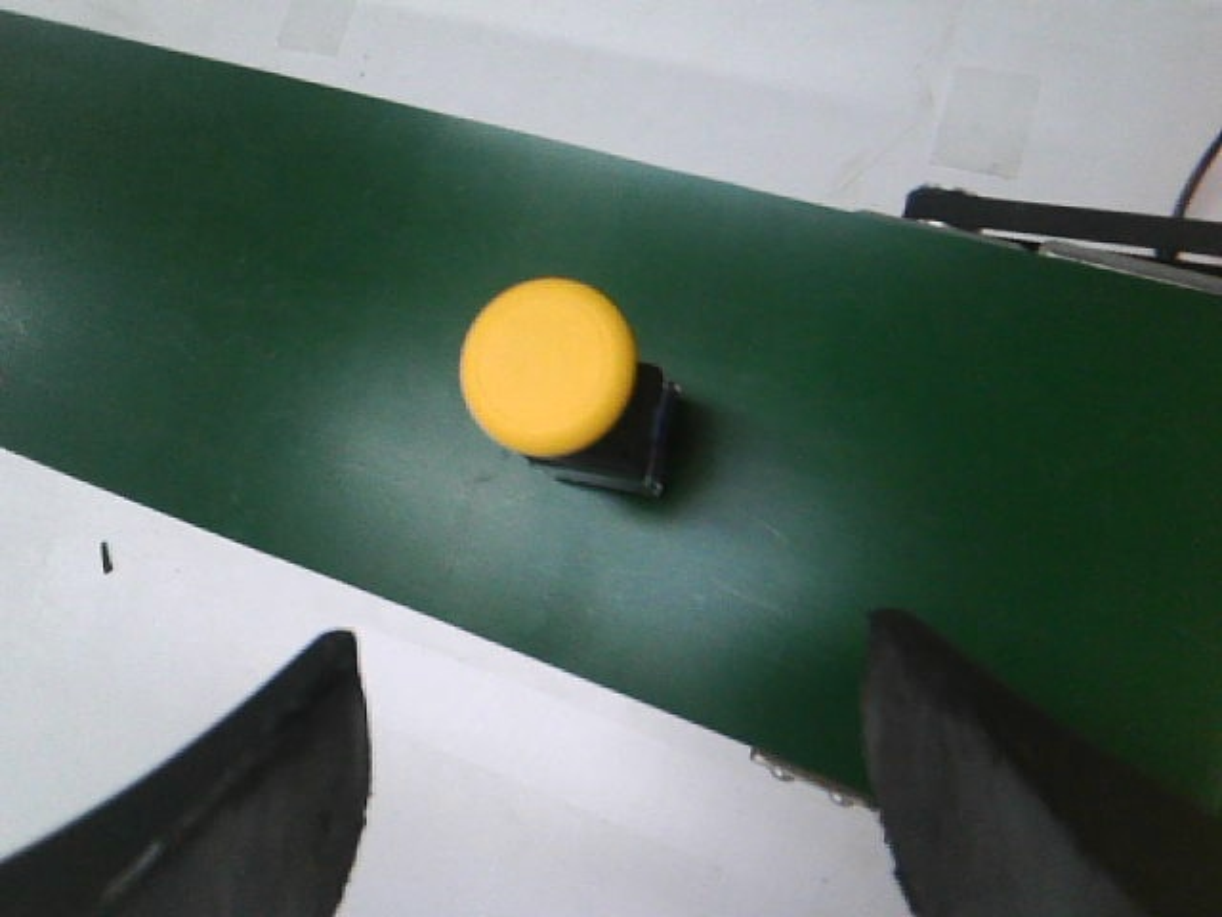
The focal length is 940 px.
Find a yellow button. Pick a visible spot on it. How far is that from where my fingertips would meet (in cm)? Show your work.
Where the fingertips would meet: pixel (629, 694), depth ≈ 11.7 cm
Yellow button: pixel (548, 348), depth ≈ 18.1 cm
Ahead = object depth − fingertip depth = 18.1 − 11.7 = 6.4 cm
Right of the fingertips ≈ -1.4 cm
Down from the fingertips ≈ -4.9 cm
Total distance = √(ahead² + right² + down²) = √(6.4² + (-1.4)² + (-4.9)²) = 8.2 cm
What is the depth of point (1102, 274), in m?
0.250
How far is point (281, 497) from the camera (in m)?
0.281
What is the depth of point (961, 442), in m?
0.248
